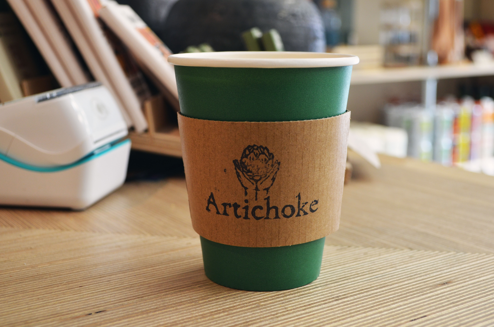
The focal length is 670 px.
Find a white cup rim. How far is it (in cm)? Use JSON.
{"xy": [263, 60], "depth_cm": 30.3}
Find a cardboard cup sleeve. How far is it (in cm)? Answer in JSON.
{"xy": [264, 179], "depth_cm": 31.7}
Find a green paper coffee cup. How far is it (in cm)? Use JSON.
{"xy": [263, 103], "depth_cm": 31.2}
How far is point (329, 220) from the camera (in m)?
0.340
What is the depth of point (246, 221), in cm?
32.5
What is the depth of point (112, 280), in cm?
35.4
